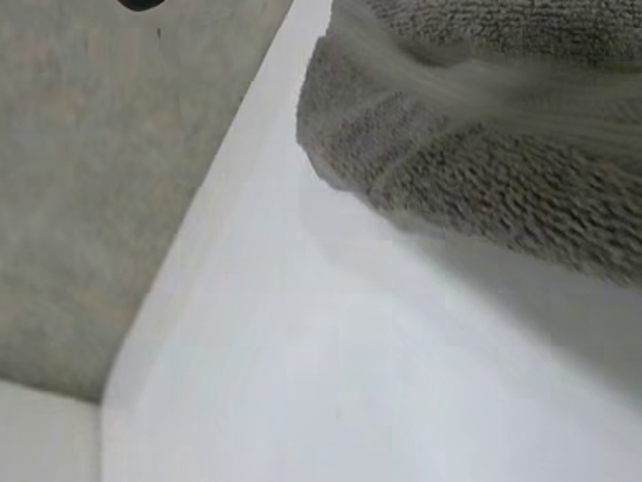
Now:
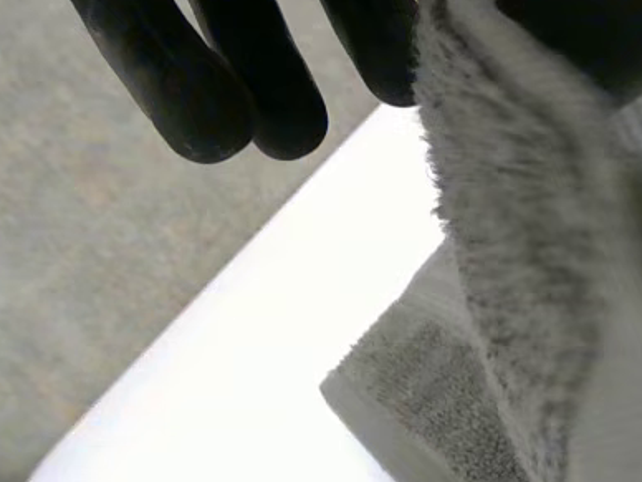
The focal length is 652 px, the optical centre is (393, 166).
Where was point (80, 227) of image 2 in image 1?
[62, 149]
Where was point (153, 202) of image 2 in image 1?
[124, 104]
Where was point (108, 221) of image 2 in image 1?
[87, 135]
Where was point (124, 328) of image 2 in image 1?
[144, 231]
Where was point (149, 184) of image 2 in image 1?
[114, 87]
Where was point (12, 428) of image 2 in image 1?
[76, 343]
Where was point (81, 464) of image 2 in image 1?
[138, 361]
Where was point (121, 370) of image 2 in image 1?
[155, 269]
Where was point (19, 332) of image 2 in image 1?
[46, 260]
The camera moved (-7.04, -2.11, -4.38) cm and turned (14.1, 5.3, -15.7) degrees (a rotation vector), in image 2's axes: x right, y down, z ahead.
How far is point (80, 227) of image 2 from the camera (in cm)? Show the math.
Same point in image 1: (62, 149)
Lens distortion: small
With the camera's turn undone = (62, 149) rotated by (-14.1, -5.3, 15.7) degrees = (-24, 209)
Shift in x = -24 - 80 = -104 px
Pixels from centre = -24 - 393 = -417 px
Depth = (focal length * move right - pixels from centre * move ahead) / shift = (652 * (-7.04) - (-417) * (-4.38)) / (-104) = (-4590.08 - 1826.46) / (-104) = -6416.54 / (-104) = 61.7 cm
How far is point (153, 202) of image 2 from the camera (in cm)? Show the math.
Same point in image 1: (124, 104)
Lens distortion: small
With the camera's turn undone = (124, 104) rotated by (-14.1, -5.3, 15.7) degrees = (59, 182)
Shift in x = 59 - 153 = -94 px
Pixels from centre = 59 - 393 = -334 px
Depth = (focal length * move right - pixels from centre * move ahead) / shift = (652 * (-7.04) - (-334) * (-4.38)) / (-94) = (-4590.08 - 1462.92) / (-94) = -6053 / (-94) = 64.4 cm
